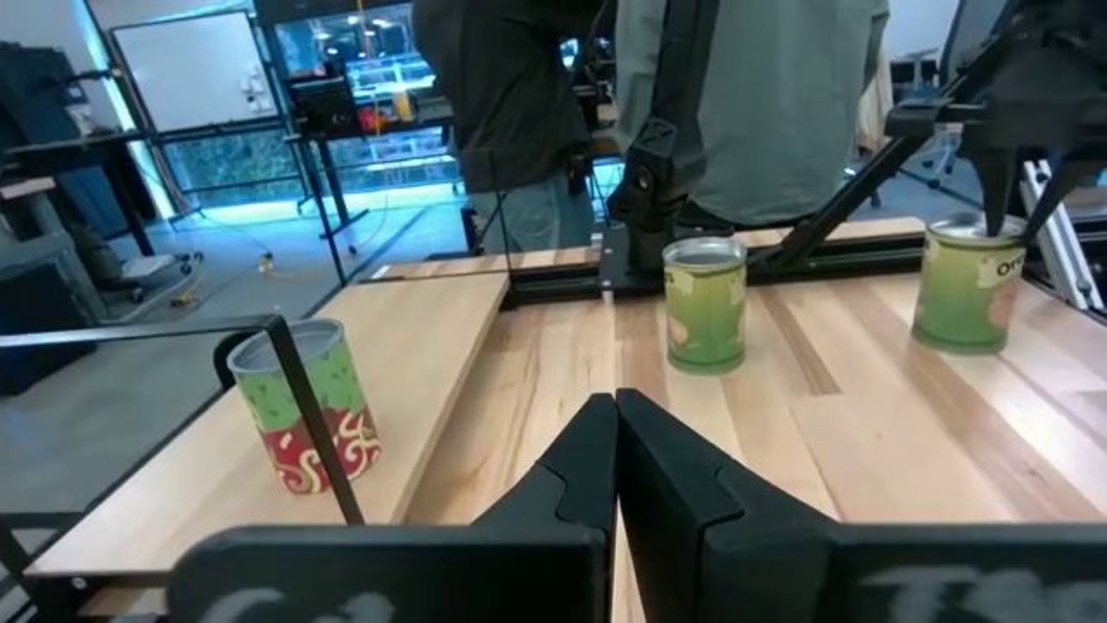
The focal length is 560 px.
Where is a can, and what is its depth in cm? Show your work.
Position in the image: (704, 260)
Edges: (704, 237), (704, 372)
Apparent size = 372 - 237 = 135 px
Real size ≈ 11.3 cm
Distance = focal length * real size / apparent size = 560 * 11.3 / 135 = 46.9 cm
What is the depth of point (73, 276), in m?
2.747
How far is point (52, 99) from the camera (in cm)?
314.1
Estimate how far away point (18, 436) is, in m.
2.108
